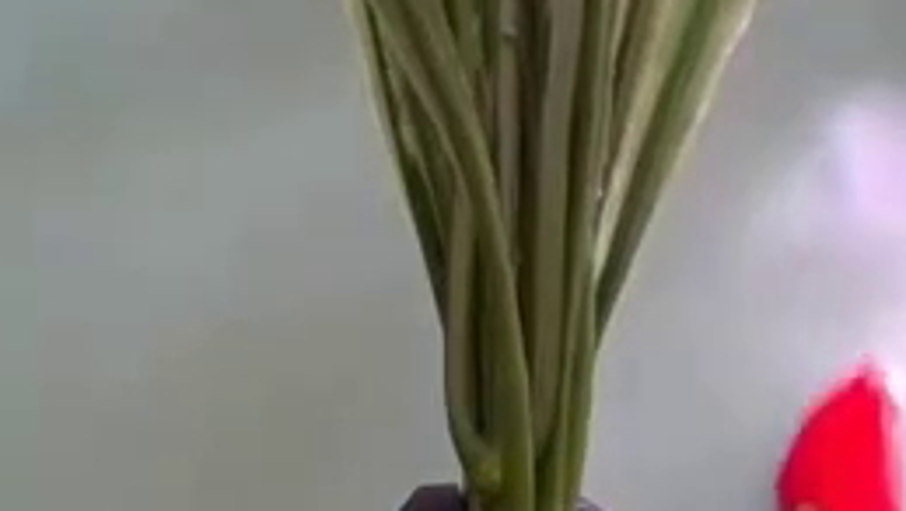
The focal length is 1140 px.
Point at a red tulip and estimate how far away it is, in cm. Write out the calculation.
Pixel: (841, 488)
Edge pixels: (788, 456), (897, 456)
Span in pixels = 897 - 788 = 109 px
True span ~ 2.5 cm
Distance = focal length * true span / span in pixels = 1140 * 2.5 / 109 = 26.1 cm
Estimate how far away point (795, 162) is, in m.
0.37
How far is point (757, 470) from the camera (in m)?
0.30
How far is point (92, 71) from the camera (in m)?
0.33
